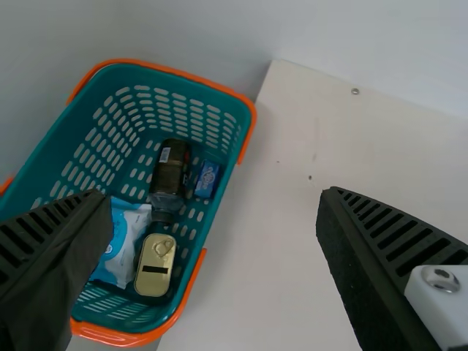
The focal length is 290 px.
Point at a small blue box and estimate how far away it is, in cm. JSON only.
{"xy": [208, 180], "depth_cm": 56.8}
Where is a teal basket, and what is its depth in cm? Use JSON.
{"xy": [69, 129], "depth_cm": 41.3}
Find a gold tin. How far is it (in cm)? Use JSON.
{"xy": [155, 265], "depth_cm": 47.5}
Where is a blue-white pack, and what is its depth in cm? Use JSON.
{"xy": [121, 245], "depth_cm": 47.5}
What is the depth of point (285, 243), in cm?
41.7
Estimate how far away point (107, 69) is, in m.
0.447
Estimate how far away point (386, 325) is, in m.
0.065
